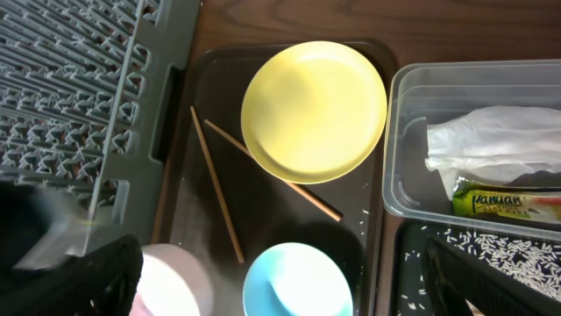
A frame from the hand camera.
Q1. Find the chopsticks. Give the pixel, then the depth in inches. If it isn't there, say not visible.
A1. column 217, row 186, 15.7 inches

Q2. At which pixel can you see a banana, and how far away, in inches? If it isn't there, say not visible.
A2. not visible

